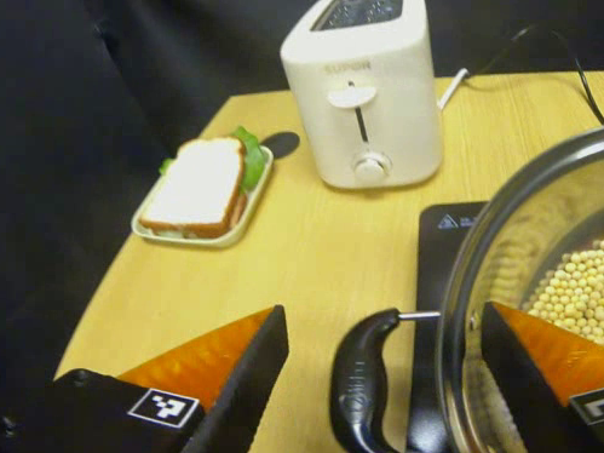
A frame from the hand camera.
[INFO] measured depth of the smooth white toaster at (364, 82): 26.2 cm
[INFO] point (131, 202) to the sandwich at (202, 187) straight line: 39.9 cm
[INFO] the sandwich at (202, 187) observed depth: 35.5 cm
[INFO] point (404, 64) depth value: 24.6 cm
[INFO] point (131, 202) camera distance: 68.2 cm
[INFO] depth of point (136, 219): 36.7 cm
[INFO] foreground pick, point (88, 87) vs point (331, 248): Point (331, 248)
